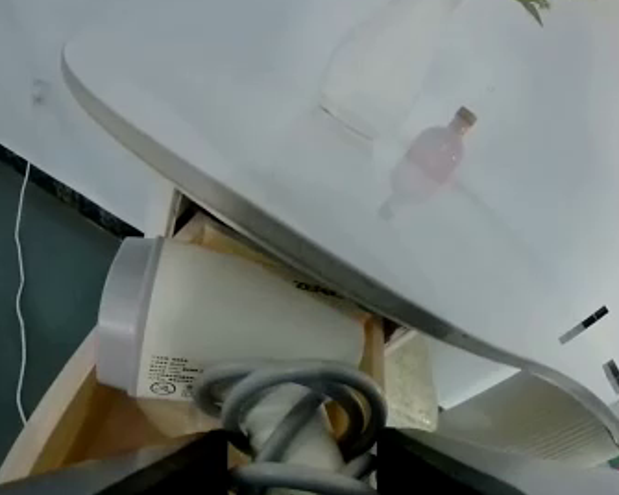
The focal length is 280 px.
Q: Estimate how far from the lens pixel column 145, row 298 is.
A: 0.079 meters
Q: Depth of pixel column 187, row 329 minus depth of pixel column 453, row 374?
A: -0.686 meters
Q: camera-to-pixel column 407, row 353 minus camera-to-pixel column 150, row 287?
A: 0.523 meters
